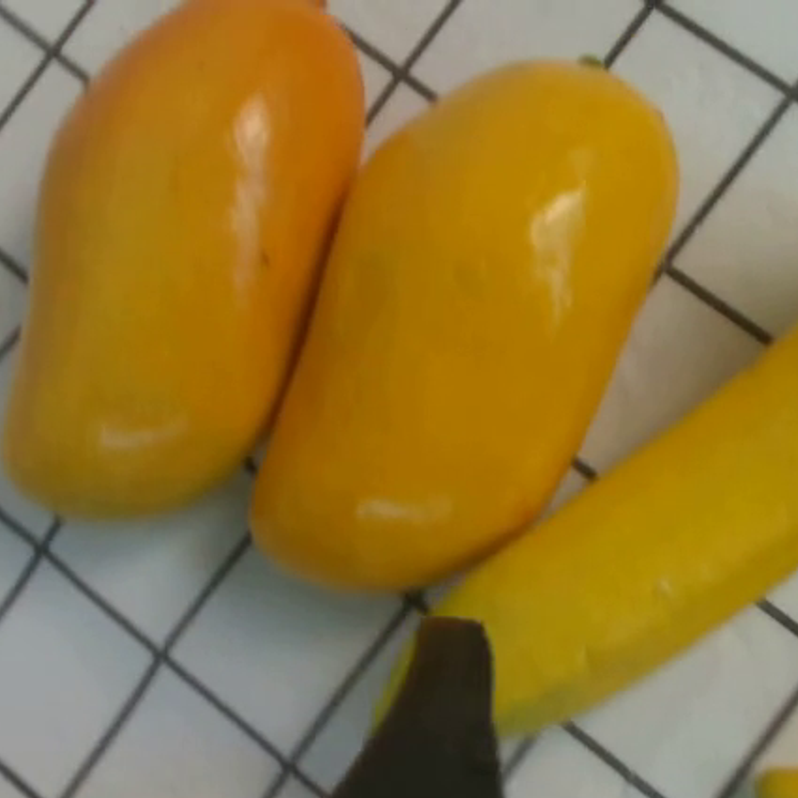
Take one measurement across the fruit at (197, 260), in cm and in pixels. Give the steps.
True size ≈ 6.0 cm
Edges: (39, 208), (310, 298)
Size in pixels = √((310 - 39)² + (298 - 208)²) = 286 px
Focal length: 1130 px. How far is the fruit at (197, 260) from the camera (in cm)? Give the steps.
Depth = focal length · true size / size in pixels = 1130 · 6.0 / 286 = 23.7 cm
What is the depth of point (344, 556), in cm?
22.1
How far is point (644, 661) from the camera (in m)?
0.21
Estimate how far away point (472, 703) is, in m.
0.09
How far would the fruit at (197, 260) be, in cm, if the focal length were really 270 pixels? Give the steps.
Depth = focal length · true size / size in pixels = 270 · 6.0 / 286 = 5.7 cm
